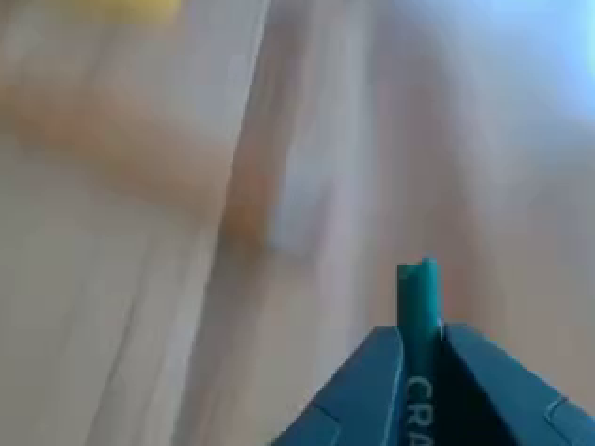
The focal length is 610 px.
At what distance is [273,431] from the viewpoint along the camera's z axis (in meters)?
0.158

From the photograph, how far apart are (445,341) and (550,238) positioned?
0.159m

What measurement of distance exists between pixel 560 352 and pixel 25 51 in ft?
0.718

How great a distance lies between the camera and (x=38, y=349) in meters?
0.161

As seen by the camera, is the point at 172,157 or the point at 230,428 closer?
the point at 230,428

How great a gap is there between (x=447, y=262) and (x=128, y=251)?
0.106 m

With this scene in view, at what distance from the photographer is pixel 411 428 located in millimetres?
85

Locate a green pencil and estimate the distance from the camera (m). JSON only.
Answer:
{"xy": [418, 290], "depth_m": 0.106}

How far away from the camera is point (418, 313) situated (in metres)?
0.102

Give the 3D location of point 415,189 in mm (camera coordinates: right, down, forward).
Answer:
(46, -13, 233)

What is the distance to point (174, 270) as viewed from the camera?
0.610 ft

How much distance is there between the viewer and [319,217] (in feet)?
0.698

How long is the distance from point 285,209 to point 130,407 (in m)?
0.085

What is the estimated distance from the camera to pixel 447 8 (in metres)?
0.340

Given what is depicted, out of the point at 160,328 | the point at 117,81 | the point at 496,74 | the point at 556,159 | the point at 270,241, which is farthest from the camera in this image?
the point at 496,74

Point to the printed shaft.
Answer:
[415, 403]

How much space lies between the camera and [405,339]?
9.8cm

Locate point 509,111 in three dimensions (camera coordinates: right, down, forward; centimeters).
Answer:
(10.1, -5.3, 28.5)

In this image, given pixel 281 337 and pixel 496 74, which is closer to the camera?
pixel 281 337
